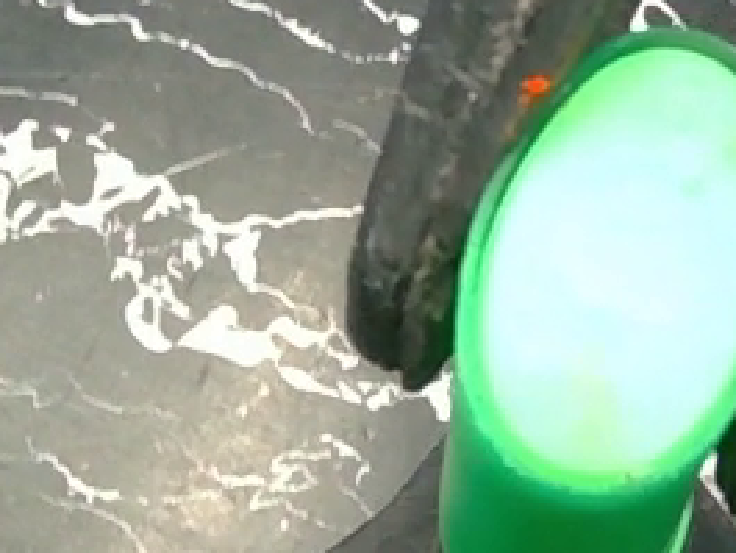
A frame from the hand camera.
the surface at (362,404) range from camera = 0.411 m.
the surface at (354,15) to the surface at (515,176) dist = 0.417 m.
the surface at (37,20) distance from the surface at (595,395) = 0.431 m.
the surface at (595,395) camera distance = 0.060 m.
